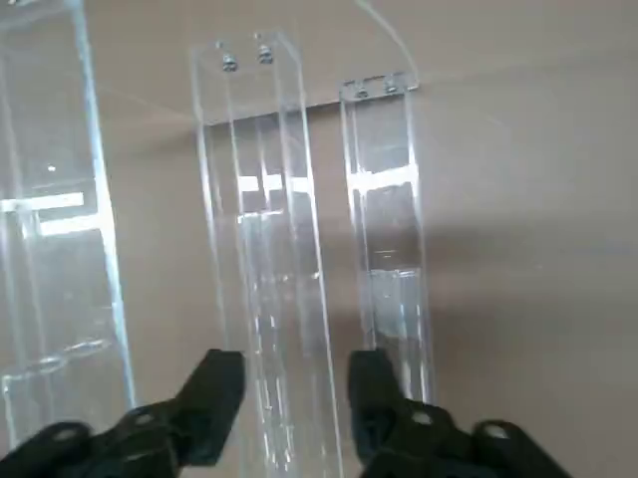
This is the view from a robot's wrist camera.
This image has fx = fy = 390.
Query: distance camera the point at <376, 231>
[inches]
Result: 11 inches
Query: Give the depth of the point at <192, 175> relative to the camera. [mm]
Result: 307 millimetres
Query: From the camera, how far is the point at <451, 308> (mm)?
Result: 265 millimetres
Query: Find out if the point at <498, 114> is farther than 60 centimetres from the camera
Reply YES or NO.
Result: NO
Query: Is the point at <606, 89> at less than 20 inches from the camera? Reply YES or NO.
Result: YES
